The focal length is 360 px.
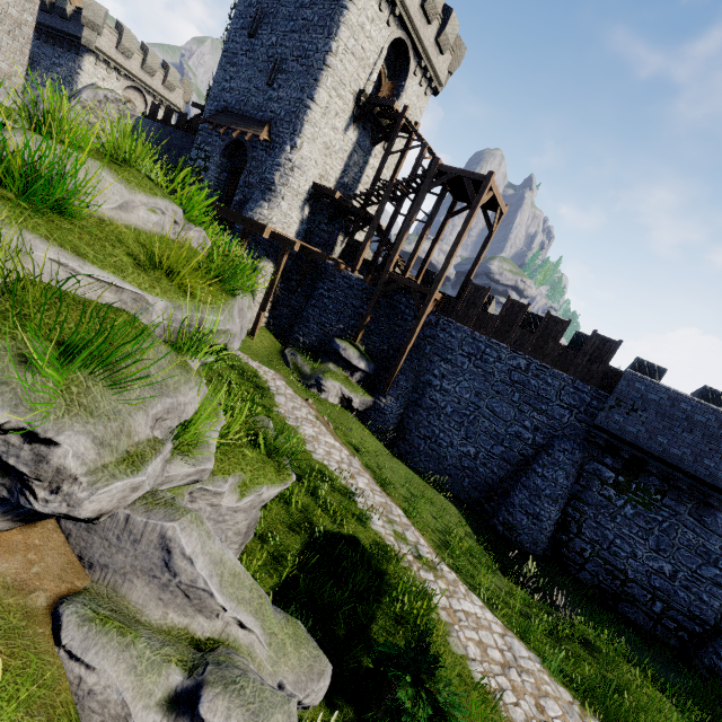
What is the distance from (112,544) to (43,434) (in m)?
1.31

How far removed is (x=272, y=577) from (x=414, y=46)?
29.1 meters

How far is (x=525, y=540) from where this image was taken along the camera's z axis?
15359 millimetres

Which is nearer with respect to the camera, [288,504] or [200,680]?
[200,680]

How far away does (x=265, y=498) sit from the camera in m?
5.41

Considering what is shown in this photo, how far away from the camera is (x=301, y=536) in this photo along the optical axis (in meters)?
7.69

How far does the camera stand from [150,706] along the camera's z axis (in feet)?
8.26

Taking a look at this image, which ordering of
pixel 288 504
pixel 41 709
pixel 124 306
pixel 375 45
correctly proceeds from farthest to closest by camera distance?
pixel 375 45 → pixel 288 504 → pixel 124 306 → pixel 41 709

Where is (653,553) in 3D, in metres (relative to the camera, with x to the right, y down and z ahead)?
(11.73, 7.71, 14.47)

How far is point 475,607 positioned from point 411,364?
12.6 meters

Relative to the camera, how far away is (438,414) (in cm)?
1916

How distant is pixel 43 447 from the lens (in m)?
2.22

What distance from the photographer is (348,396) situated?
19.1m

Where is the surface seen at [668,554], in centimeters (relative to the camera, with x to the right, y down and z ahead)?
(1213, 763, 1424)

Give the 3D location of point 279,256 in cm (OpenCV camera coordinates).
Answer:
(-441, -562, 1945)

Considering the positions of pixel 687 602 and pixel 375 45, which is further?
pixel 375 45

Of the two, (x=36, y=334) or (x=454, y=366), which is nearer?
(x=36, y=334)

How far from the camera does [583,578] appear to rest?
1566cm

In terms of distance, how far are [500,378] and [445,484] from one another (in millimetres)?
6222

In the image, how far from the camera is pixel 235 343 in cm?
591

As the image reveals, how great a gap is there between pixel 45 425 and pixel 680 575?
2023 cm

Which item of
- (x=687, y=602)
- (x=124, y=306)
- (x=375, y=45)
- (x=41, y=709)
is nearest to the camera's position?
(x=41, y=709)

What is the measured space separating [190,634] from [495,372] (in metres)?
16.9
